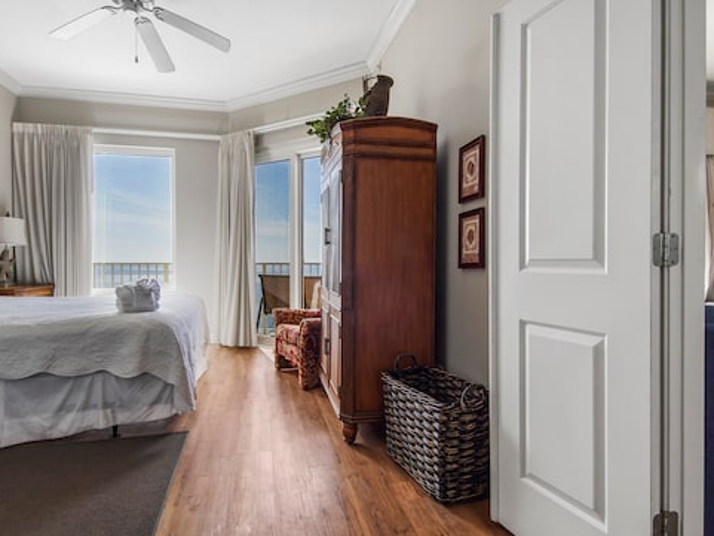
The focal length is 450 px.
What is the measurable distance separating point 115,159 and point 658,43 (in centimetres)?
552

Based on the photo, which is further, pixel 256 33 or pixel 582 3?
pixel 256 33

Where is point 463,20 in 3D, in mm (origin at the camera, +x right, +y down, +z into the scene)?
(576, -1340, 2459)

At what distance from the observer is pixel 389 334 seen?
2509 millimetres

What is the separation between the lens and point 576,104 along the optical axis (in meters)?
1.42

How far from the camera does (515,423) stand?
65.7 inches

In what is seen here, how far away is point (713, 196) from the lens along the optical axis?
394 centimetres

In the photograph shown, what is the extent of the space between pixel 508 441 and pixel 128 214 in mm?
5064

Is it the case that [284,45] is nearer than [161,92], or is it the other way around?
[284,45]

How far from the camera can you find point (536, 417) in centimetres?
158

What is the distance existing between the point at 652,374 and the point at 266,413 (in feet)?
7.84

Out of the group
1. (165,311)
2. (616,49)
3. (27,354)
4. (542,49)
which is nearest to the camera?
(616,49)

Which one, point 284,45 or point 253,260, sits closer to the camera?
point 284,45

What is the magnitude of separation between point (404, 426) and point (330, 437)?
63cm

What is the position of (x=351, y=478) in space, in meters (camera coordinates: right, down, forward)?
(-0.03, 0.99, 2.13)

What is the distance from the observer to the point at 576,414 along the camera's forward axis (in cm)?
143

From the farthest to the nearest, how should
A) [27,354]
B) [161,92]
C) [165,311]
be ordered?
[161,92]
[165,311]
[27,354]

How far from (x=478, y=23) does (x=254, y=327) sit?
3.91 metres

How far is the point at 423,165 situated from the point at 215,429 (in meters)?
1.98

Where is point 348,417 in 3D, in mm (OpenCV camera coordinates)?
(-50, 819, 2478)

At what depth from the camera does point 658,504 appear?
1.22 meters

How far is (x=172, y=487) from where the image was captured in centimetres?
202

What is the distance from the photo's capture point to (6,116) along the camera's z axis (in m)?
4.75
